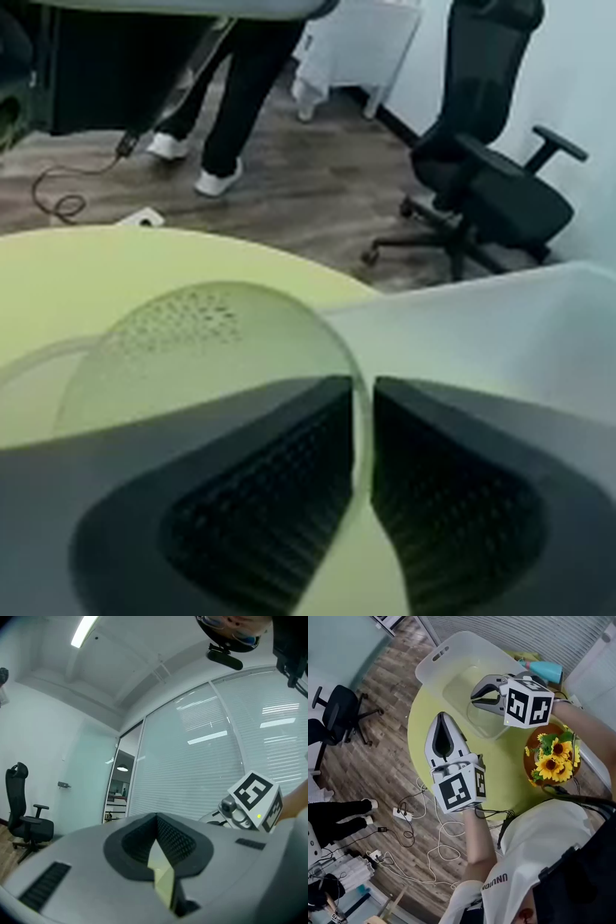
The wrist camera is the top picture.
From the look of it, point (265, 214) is 6.0 feet from the camera.
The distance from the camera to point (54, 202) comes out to 5.0 feet.
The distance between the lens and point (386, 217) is 6.7 feet.
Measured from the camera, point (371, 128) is 8.3 feet away.
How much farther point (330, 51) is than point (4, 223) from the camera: 2.1 feet.
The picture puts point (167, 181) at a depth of 5.7 feet.
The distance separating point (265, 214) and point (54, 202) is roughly 2.7 feet.
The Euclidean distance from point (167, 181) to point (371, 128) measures 4.5 feet.
